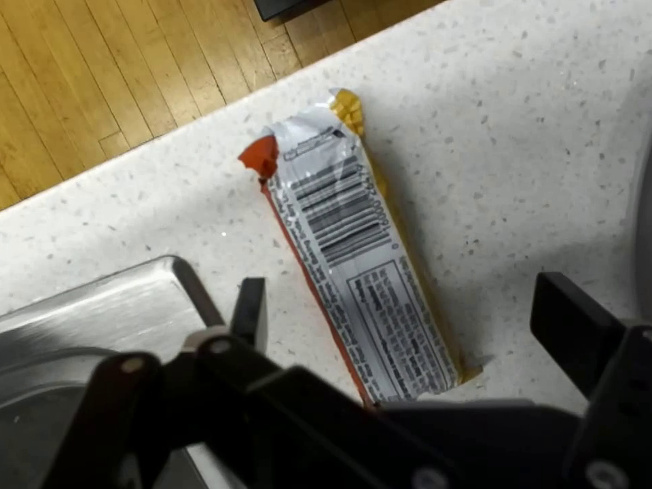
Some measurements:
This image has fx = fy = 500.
[INFO] the stainless steel sink at (x=106, y=298) z distance from camera (cm): 20.7
[INFO] the pale speckled worktop at (x=499, y=169) camera range (cm): 18.3
[INFO] the point at (x=235, y=314) camera depth (cm): 13.2
[INFO] foreground pick, the point at (x=466, y=29) vs the point at (x=644, y=354): point at (x=644, y=354)
[INFO] the point at (x=534, y=280) range from camera (cm): 19.4
[INFO] the point at (x=128, y=168) depth value (cm): 19.6
[INFO] the point at (x=192, y=130) camera distance (cm): 19.1
[INFO] lens-to-point at (x=627, y=105) distance (cm): 17.5
